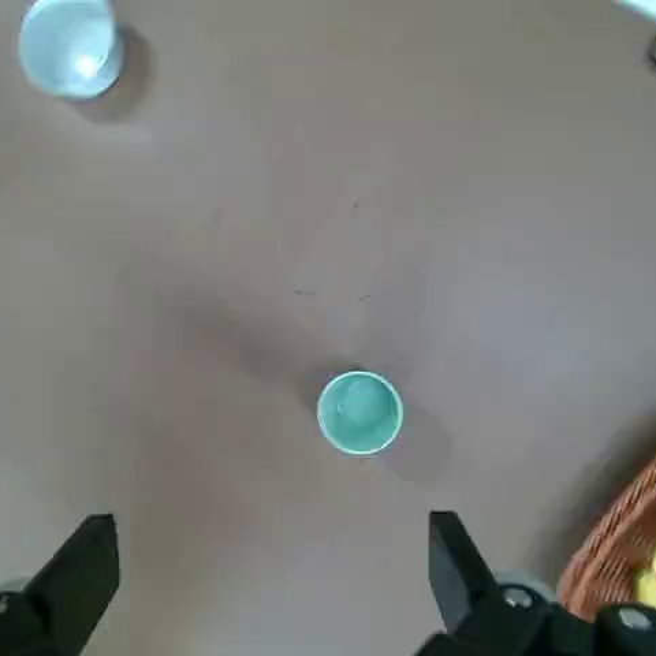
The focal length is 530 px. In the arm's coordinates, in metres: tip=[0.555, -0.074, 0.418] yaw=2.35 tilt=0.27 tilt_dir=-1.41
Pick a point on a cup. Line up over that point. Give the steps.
Cup: pixel (357, 412)
Where the gripper would land: (384, 396)
Gap right in the image ≈ -0.029 m
Gap up in the image ≈ -0.018 m
Image right, in the arm's axes = (cos(yaw), sin(yaw)) = (cos(2.35), sin(2.35)) = (-0.703, 0.711)
Image up, in the arm's axes = (-sin(yaw), cos(yaw)) = (-0.711, -0.703)
Move = gap right * image right + gap up * image up = -0.029 * (-0.703, 0.711) + (-0.018) * (-0.711, -0.703) = (0.033, -0.008) m
Target = tip + move = (0.555, -0.074) + (0.033, -0.008) = (0.588, -0.082) m
Length of the move = sqrt(0.033^2 + (-0.008)^2) = 0.034 m
Lined up before the move (within 0.02 m)? 0.034 >= 0.02, so no
